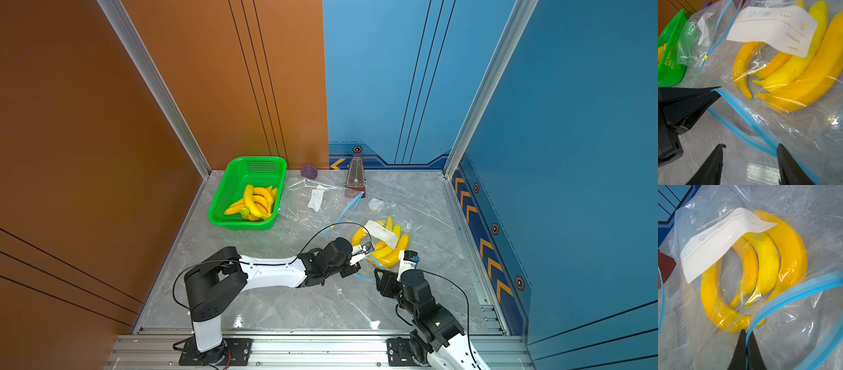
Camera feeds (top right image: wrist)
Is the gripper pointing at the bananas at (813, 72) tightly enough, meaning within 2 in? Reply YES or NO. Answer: NO.
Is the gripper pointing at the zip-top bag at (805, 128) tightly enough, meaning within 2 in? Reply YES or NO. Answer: NO.
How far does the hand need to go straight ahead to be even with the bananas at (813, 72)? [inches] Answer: 3.2 in along the approach axis.
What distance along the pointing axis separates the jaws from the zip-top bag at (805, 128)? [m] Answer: 0.051 m forward.
